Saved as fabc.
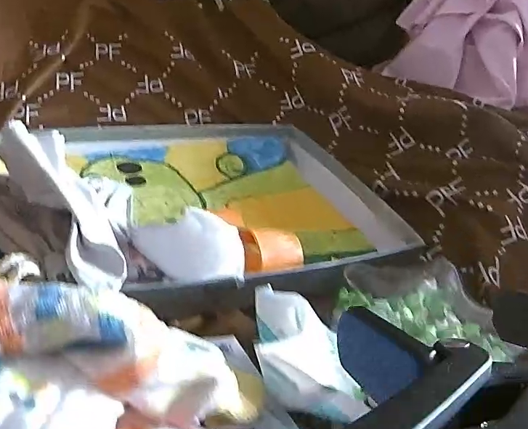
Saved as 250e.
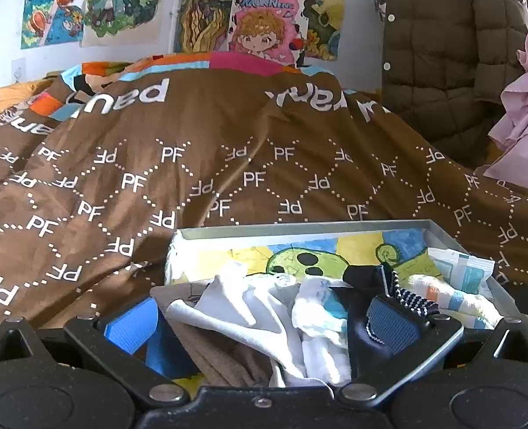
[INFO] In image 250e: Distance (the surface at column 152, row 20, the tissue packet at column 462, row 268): 1015 mm
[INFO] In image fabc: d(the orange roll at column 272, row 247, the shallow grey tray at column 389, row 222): 138 mm
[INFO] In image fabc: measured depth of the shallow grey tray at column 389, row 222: 474 mm
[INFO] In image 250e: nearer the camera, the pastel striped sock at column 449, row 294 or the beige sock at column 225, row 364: the beige sock
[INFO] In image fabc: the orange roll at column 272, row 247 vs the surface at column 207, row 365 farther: the orange roll at column 272, row 247
